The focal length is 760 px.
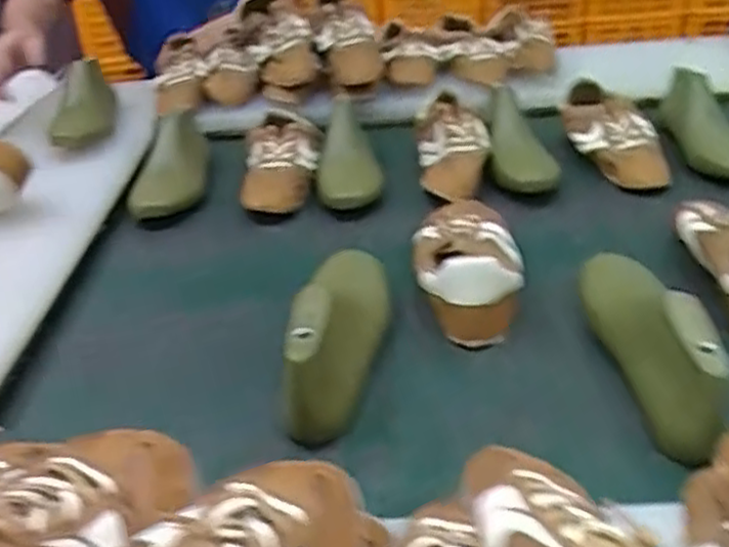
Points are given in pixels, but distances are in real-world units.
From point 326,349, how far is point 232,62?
78.3cm

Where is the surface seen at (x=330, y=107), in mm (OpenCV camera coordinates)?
(-51, -246, 1133)

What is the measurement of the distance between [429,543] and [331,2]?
1031 mm

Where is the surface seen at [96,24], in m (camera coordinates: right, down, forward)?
(-0.743, -0.692, 2.123)

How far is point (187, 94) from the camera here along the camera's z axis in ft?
4.191

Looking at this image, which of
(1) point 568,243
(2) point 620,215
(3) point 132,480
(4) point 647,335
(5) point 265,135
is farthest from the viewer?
(5) point 265,135

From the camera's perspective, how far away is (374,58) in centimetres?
127.9

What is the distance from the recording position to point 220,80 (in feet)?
4.024

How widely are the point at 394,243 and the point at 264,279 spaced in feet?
0.637

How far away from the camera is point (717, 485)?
1.375ft

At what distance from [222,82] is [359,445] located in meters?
0.787

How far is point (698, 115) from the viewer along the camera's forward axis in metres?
1.038

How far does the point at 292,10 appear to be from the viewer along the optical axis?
1231 mm

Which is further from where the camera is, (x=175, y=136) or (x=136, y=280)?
(x=175, y=136)

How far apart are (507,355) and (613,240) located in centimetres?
28.4

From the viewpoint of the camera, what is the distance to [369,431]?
0.633m

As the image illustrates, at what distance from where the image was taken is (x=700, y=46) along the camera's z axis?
136.5 cm

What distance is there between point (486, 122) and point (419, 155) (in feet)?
0.354

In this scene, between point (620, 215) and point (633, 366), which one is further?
point (620, 215)

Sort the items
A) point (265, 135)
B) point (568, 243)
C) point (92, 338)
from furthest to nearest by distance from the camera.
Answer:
point (265, 135) → point (568, 243) → point (92, 338)

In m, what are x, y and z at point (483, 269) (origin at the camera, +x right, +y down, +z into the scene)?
(0.110, -0.003, 0.706)

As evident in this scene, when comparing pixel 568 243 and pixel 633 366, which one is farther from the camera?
pixel 568 243

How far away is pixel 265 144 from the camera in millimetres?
1034
